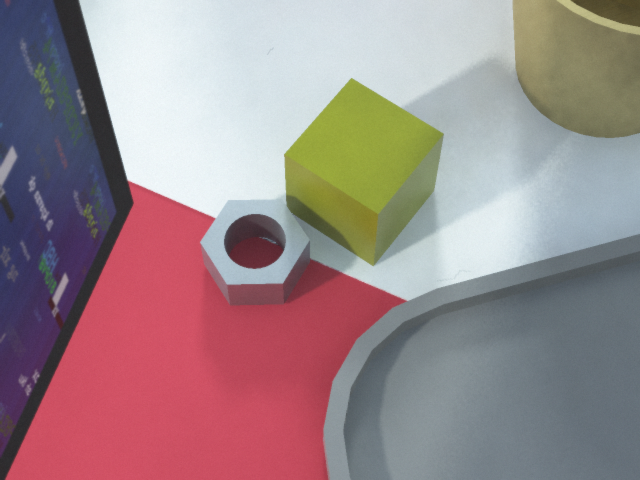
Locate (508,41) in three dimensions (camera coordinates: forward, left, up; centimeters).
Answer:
(47.3, -7.3, 7.7)

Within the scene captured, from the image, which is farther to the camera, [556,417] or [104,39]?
[104,39]

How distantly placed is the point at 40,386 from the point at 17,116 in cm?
8.5

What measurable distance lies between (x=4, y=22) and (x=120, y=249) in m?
0.217

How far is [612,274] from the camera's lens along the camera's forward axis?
423 millimetres

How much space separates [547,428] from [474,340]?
0.038m

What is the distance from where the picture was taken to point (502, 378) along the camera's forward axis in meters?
0.406

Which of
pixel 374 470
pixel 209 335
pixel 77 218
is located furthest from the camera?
pixel 209 335

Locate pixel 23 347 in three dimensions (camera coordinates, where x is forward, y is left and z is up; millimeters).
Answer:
(277, 67, -24)

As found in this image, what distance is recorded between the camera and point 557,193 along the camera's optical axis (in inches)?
17.39

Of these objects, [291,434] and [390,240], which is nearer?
[291,434]

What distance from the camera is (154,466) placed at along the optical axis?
39.6cm

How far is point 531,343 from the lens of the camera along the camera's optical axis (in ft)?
1.350

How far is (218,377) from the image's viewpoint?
41.0cm

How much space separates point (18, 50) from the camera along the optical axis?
9.01 inches

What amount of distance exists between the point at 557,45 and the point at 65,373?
0.197 metres

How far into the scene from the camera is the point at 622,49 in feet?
1.270

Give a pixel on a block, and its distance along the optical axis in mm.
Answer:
[362, 170], 402 mm
